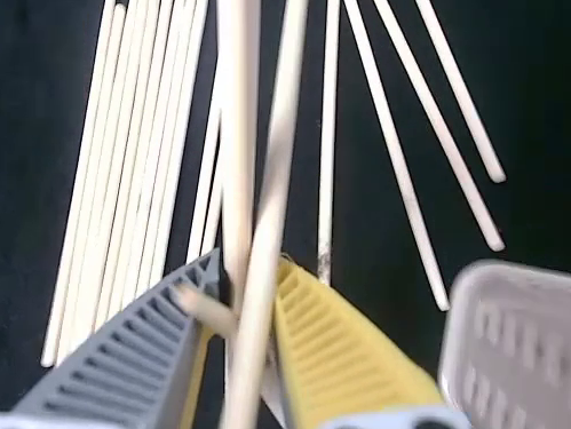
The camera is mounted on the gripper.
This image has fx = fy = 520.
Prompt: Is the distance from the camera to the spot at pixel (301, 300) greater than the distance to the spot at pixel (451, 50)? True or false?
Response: false

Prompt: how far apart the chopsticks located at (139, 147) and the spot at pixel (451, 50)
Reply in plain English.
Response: Best guess: 0.155 m.

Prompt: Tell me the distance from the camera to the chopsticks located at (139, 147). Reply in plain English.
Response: The camera is 0.246 m from the chopsticks located at (139, 147).

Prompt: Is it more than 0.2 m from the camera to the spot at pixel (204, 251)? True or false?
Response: true

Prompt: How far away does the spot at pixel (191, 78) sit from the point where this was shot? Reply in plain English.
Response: Depth: 0.246 m.

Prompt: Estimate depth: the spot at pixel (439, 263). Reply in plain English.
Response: About 0.244 m from the camera.

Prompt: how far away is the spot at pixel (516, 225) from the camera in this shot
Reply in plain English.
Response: Roughly 0.245 m from the viewpoint.

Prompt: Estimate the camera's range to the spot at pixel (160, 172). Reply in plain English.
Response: That's 0.245 m.

